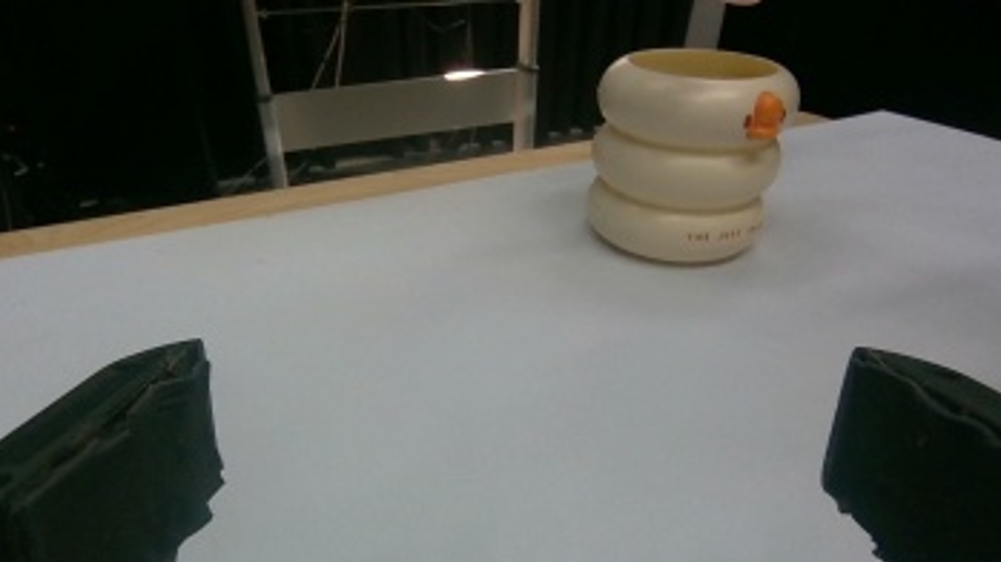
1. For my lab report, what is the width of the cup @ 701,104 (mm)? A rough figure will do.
About 95 mm
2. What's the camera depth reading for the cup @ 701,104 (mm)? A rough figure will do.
About 299 mm
